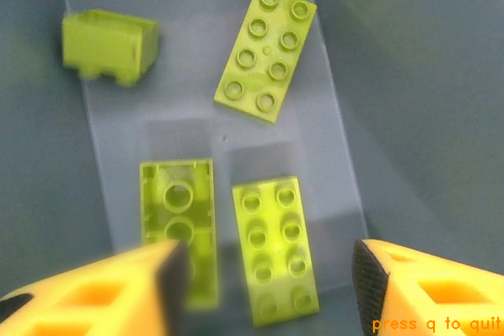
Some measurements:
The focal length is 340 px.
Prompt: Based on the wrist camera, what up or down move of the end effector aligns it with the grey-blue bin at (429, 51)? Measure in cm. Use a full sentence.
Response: To line the gripper up with the grey-blue bin at (429, 51) in its own frame, it must move 4.7 cm up.

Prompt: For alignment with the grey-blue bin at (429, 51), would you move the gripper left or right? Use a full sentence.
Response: With respect to the fingers, the grey-blue bin at (429, 51) is located on the right.

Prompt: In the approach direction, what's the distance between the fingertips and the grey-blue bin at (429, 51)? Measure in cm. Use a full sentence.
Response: Ignoring sideways offset, the grey-blue bin at (429, 51) is ahead of the fingertips along the tool axis by 3.9 cm.

